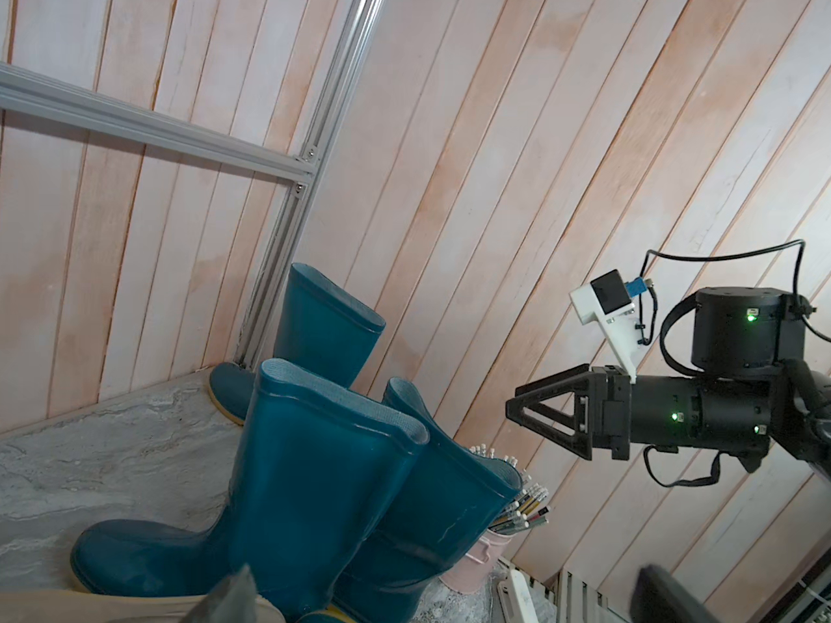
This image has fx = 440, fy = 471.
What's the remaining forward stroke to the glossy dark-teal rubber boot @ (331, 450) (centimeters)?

24.3 cm.

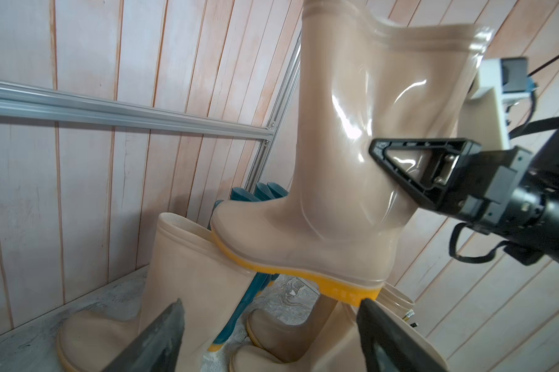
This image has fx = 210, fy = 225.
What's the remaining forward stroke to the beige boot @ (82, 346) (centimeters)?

12.4 cm.

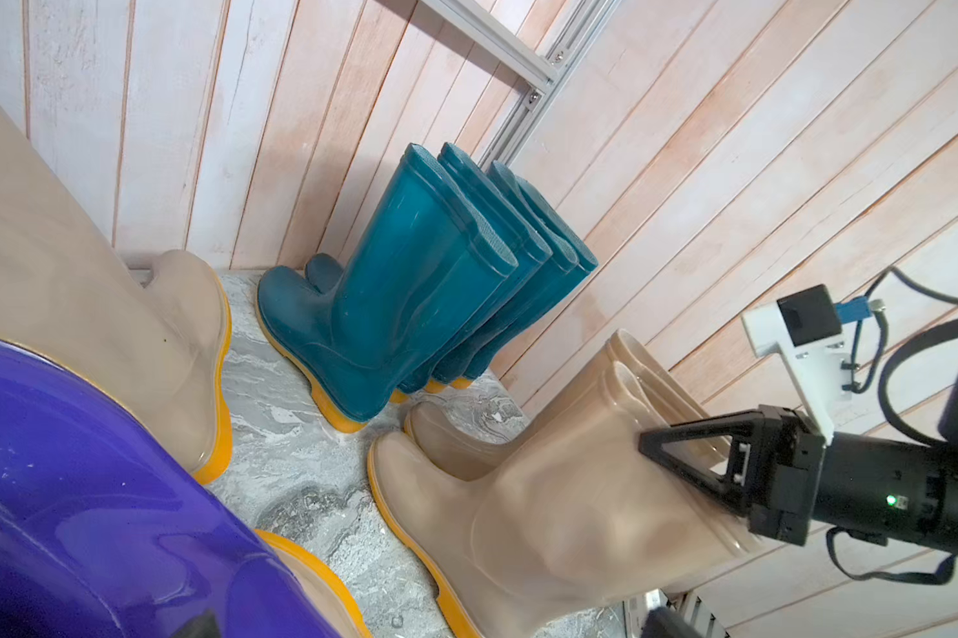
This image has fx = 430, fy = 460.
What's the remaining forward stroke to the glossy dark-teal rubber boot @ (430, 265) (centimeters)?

35.3 cm.

